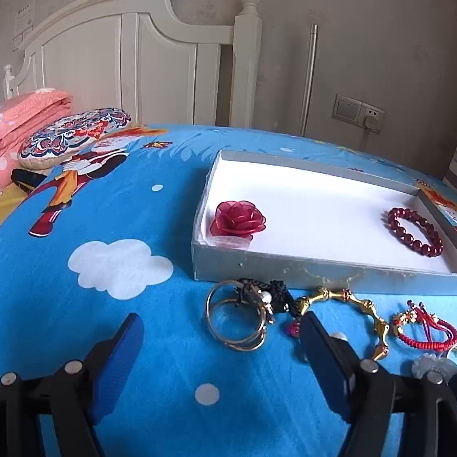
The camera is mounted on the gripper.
[request] How should the white headboard located at (124, 67) be displaced, using the camera's left/right, up/down and forward/back directions, so that it sits where the patterned pillow located at (71, 133) is? Report lengths in centimetres.
[reply] 2.4 to the left / 39.6 down / 19.4 back
[request] Is the measured width of the red rose brooch above 2 centimeters? Answer yes or no.
[reply] yes
[request] In the image, is the patterned pillow located at (71, 133) up or down from the red rose brooch?
[reply] up
[request] Is the white headboard located at (124, 67) positioned nearer to the camera than the red rose brooch, or farther away from it? Answer with closer or farther.
[reply] farther
[request] If the robot picked up the patterned pillow located at (71, 133), would it need to carry it left or right to reach the red rose brooch?
[reply] right
